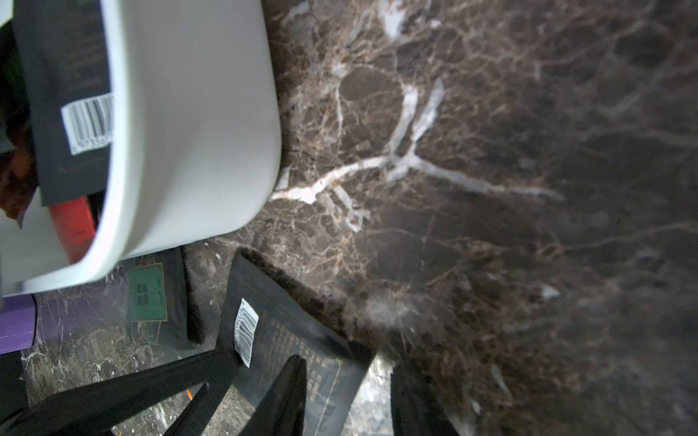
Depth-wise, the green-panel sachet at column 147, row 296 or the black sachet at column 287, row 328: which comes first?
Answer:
The black sachet.
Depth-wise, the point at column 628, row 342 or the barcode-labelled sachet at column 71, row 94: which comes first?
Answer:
The point at column 628, row 342.
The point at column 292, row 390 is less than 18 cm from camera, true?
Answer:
Yes.
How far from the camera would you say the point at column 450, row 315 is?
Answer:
9 cm.
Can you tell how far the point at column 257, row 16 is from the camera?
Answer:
10 cm.
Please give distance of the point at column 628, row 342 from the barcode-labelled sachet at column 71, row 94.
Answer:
19 cm.
